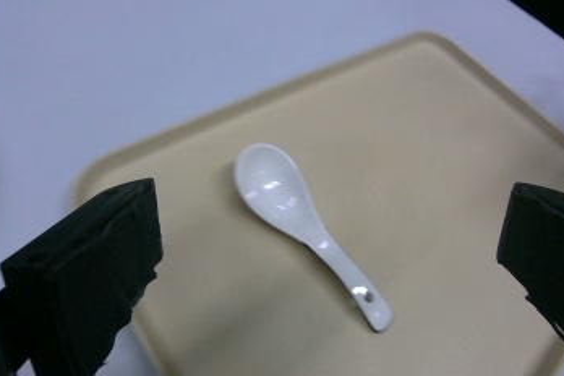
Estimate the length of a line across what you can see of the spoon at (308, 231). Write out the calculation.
True size ≈ 13.9 cm
Opposite edges: (243, 149), (386, 328)
Size in the image = √((386 − 243)² + (328 − 149)²) = 229 px
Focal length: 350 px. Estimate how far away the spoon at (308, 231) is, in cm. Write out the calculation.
Distance = focal length × true size ÷ size in the image = 350 × 13.9 ÷ 229 = 21.2 cm
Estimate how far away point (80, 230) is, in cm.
6.3
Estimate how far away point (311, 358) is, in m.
0.19
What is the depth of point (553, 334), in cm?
22.9
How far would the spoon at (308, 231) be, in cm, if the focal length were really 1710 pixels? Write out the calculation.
Distance = focal length × true size ÷ size in the image = 1710 × 13.9 ÷ 229 = 103.8 cm
